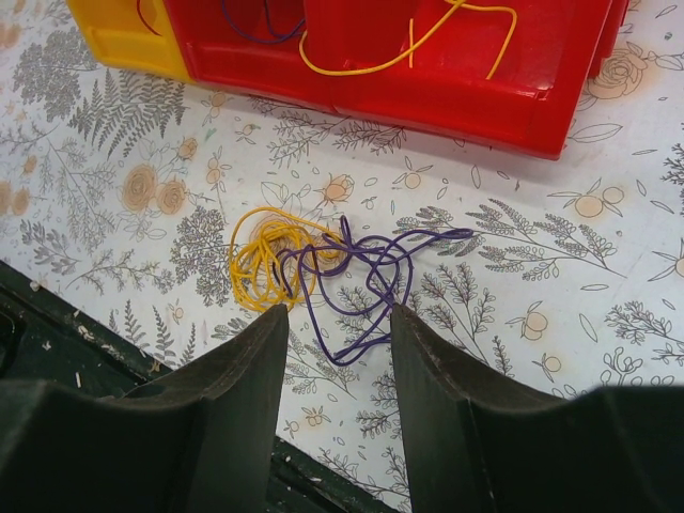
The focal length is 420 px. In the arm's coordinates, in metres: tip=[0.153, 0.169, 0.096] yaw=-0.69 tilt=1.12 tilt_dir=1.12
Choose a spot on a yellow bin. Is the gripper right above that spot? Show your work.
Yellow bin: at (126, 32)
Going straight down, the gripper lands at: (411, 324)
Offset right in the picture ≈ -0.195 m
Offset up in the picture ≈ 0.215 m
Picture right, in the arm's axes = (cos(yaw), sin(yaw)) = (cos(-0.69), sin(-0.69)) = (0.771, -0.637)
Picture up, in the arm's axes = (-sin(yaw), cos(yaw)) = (0.637, 0.771)
Move = offset right * picture right + offset up * picture up = -0.195 * (0.771, -0.637) + 0.215 * (0.637, 0.771) = (-0.013, 0.290) m
New position = tip + move = (0.153, 0.169) + (-0.013, 0.290) = (0.140, 0.459) m
Distance to move = sqrt((-0.013)^2 + 0.290^2) = 0.290 m
Lined up (within 0.02 m)? 0.290 >= 0.02, so no
